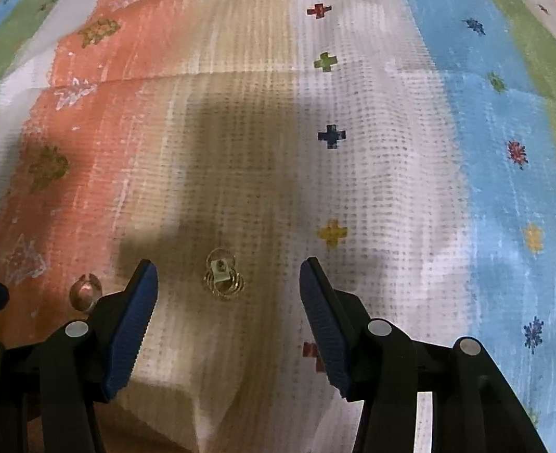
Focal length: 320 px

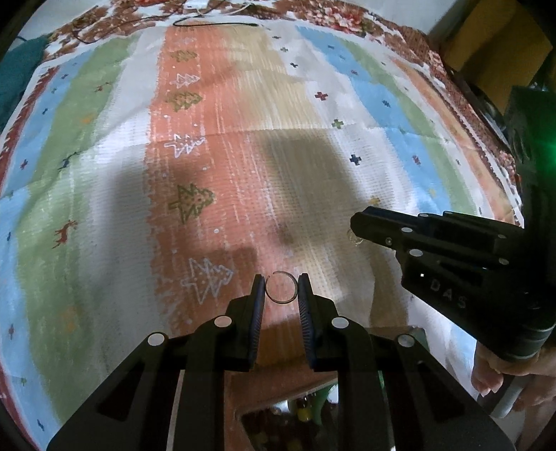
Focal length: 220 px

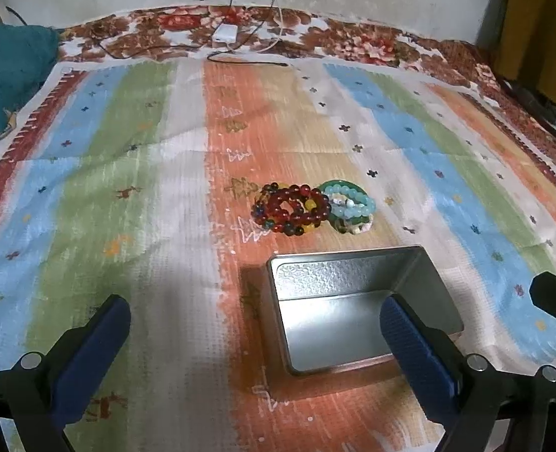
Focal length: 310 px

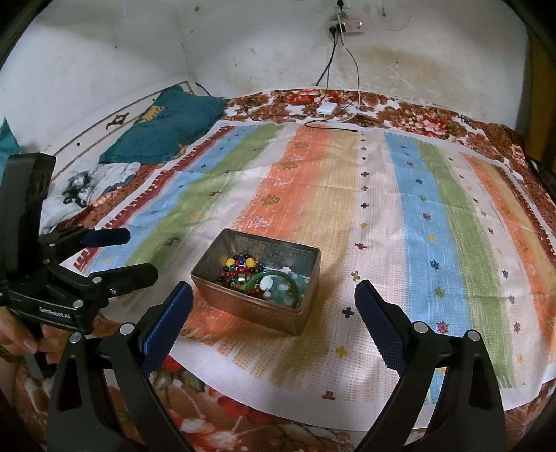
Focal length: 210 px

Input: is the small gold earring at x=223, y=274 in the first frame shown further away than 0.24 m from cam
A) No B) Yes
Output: A
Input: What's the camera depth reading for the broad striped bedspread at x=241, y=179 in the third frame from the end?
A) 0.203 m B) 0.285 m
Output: A
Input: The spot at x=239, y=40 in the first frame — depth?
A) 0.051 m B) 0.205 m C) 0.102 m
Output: B
